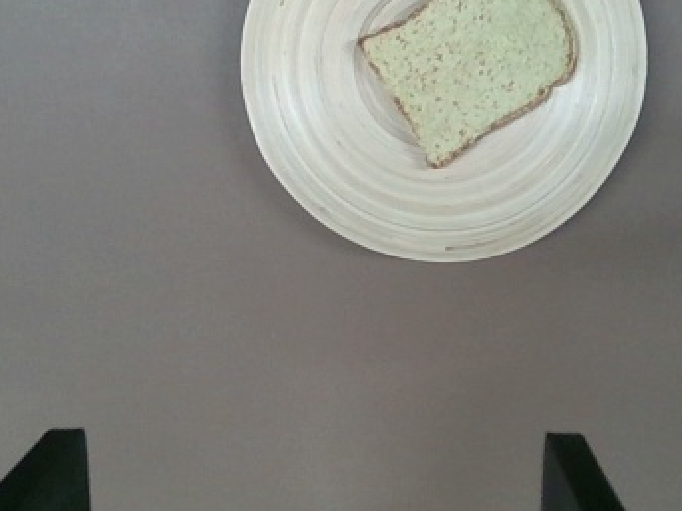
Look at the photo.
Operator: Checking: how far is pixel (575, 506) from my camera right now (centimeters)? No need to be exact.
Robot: Around 13 cm.
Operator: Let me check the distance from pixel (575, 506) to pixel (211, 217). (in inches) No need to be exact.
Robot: Around 22 in.
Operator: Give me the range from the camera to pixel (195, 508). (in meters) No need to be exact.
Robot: Around 0.72 m.
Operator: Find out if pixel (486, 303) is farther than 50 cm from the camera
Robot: Yep.
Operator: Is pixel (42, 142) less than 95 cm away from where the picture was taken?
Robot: Yep.
